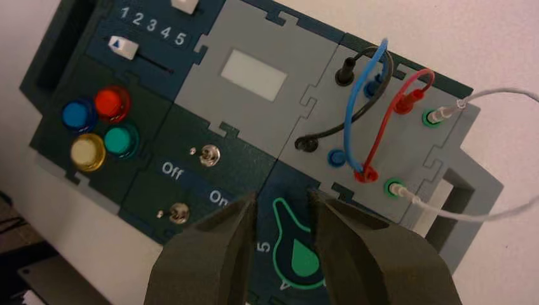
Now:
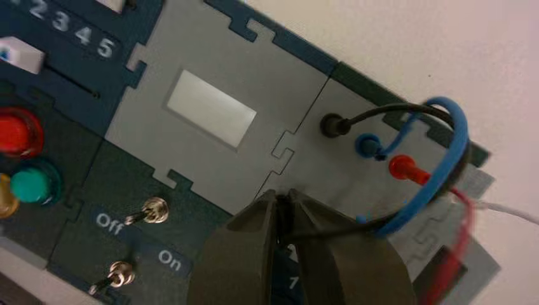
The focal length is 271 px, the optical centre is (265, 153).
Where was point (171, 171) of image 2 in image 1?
[222, 123]
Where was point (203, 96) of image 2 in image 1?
[248, 66]
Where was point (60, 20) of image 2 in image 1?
[152, 24]
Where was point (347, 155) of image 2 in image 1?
[359, 100]
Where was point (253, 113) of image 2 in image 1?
[285, 75]
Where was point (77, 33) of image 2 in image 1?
[162, 31]
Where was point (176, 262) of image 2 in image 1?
[224, 200]
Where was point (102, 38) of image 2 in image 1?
[179, 33]
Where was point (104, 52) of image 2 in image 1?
[179, 42]
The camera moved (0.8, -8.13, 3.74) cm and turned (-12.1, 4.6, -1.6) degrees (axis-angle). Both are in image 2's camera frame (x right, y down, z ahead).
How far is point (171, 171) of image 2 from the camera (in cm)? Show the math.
Same point in image 1: (222, 123)
Lens distortion: small
Corrected for the turn = (222, 123) rotated by (12.1, -4.6, 1.6) degrees = (198, 60)
Parallax in y = 60 - 171 = -111 px
Pixels from centre = 60 - 153 = -93 px
Depth = (focal length * move down - pixels from centre * move ahead) / parallax = (271 * (-8.13) - (-93) * 3.74) / (-111) = (-2203.23 - (-347.82)) / (-111) = -1855.41 / (-111) = 16.7 cm
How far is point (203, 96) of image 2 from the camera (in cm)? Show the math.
Same point in image 1: (248, 66)
Lens distortion: small
Corrected for the turn = (248, 66) rotated by (12.1, -4.6, 1.6) degrees = (227, -5)
Parallax in y = -5 - 96 = -101 px
Pixels from centre = -5 - 153 = -158 px
Depth = (focal length * move down - pixels from centre * move ahead) / parallax = (271 * (-8.13) - (-158) * 3.74) / (-101) = (-2203.23 - (-590.92)) / (-101) = -1612.31 / (-101) = 16.0 cm
